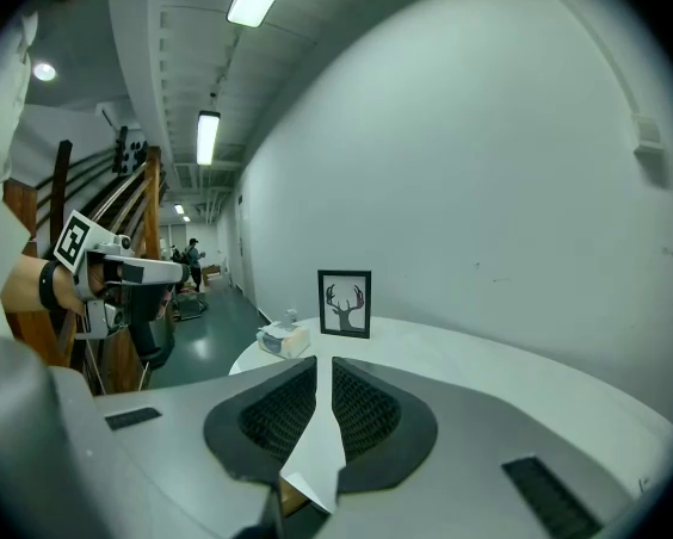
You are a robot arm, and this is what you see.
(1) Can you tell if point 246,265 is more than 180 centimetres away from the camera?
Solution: yes
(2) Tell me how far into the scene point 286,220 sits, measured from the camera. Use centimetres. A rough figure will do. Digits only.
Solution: 139
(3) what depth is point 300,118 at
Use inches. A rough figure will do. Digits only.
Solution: 43
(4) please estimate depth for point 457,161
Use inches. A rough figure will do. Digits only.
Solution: 18
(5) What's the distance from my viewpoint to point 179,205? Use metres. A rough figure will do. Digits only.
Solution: 3.63
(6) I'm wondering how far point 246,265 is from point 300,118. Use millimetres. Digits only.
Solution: 2413
